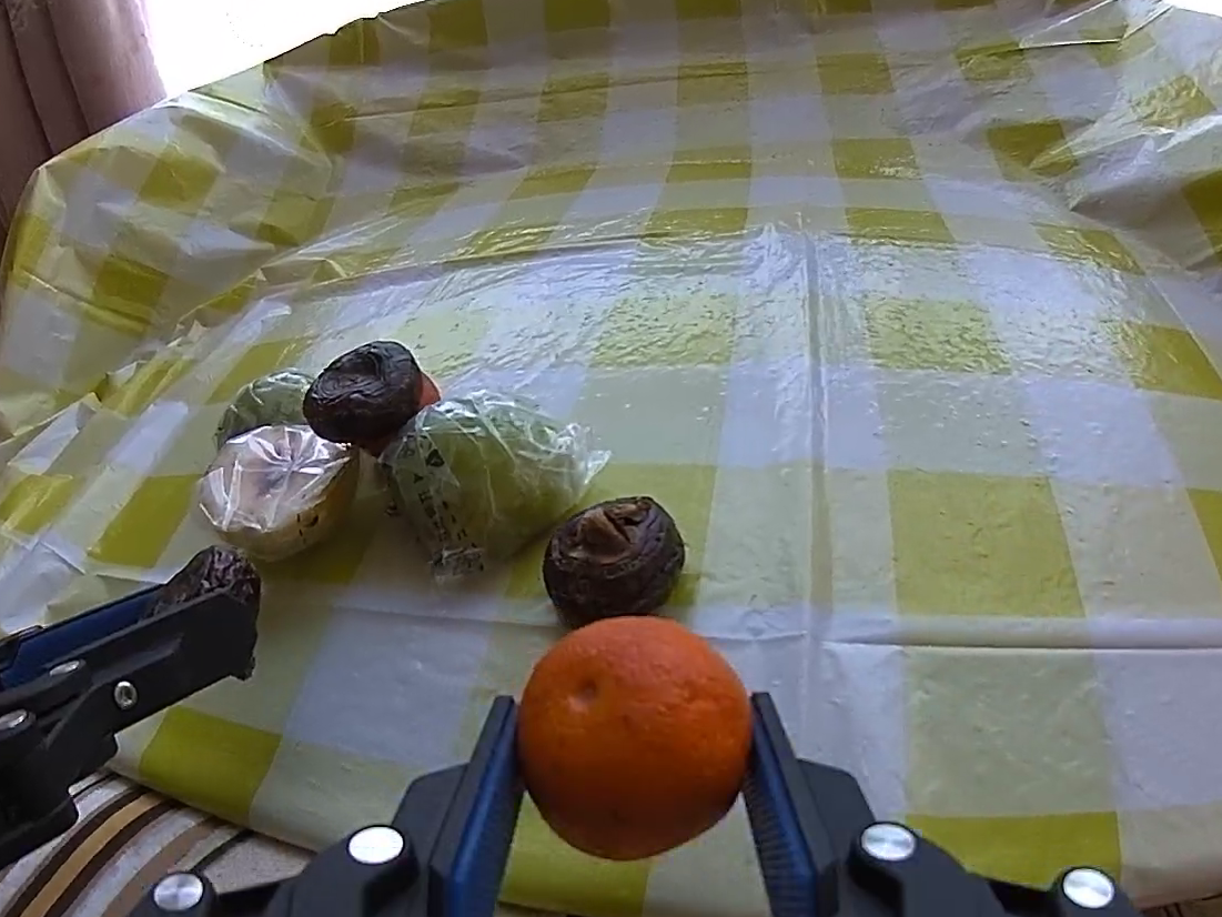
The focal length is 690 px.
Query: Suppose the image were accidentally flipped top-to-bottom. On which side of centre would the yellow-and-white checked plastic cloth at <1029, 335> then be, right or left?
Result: right
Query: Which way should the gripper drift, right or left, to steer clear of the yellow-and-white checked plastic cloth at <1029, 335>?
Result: left
